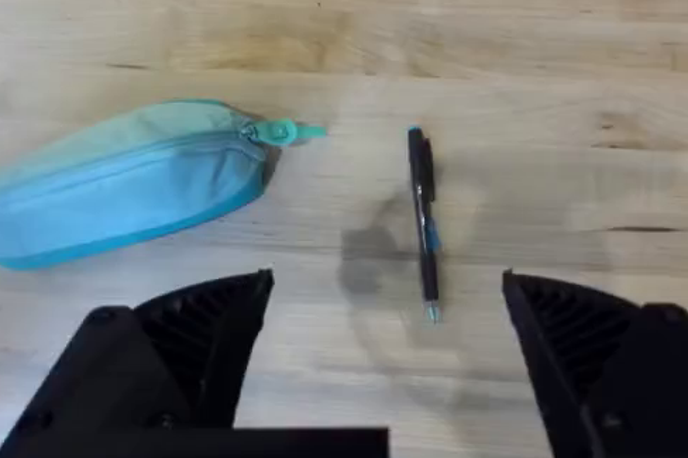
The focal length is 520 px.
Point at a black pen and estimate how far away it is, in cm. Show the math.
Position in the image: (422, 224)
Edges: (417, 126), (437, 320)
Span in the image = √((437 - 417)² + (320 - 126)²) = 195 px
True span ≈ 14.6 cm
Distance from the camera = focal length × true span / span in the image = 520 × 14.6 / 195 = 38.9 cm
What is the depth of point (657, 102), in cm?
37.4
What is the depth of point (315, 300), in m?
0.401
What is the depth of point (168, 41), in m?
0.393
